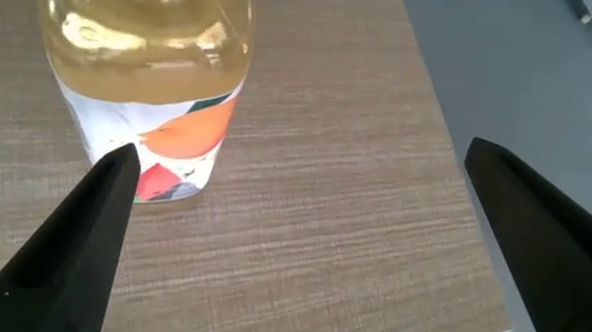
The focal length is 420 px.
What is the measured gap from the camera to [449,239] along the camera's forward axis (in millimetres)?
289

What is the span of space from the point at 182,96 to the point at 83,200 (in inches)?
1.78

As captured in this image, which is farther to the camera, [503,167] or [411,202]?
[411,202]

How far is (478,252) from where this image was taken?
0.958 ft

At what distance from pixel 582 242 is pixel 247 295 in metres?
0.175

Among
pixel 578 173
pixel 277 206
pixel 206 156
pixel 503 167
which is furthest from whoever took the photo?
pixel 578 173

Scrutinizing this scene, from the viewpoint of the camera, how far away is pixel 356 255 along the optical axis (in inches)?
10.34

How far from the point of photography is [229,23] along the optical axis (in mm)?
124

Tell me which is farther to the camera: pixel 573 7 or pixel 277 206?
pixel 573 7

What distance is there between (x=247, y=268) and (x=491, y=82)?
1.488m

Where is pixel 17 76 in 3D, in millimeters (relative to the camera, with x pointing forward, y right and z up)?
(235, -164, 53)

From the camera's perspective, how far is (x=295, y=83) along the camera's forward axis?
30.1 centimetres

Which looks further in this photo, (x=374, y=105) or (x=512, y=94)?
(x=512, y=94)

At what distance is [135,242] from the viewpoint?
0.221 meters

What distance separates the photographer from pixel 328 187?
10.88 inches

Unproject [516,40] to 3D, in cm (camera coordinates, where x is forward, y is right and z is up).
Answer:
(165.5, 83.1, 47.6)

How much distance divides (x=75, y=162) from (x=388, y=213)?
19.6cm

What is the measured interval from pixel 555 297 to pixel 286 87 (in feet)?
0.763

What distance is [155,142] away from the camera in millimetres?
144

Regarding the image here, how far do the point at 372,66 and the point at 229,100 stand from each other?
0.217m

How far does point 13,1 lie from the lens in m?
0.250

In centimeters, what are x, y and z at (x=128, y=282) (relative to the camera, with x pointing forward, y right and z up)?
(21.2, -8.9, -6.1)

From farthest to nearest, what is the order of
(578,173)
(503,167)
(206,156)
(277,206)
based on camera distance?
(578,173)
(277,206)
(206,156)
(503,167)
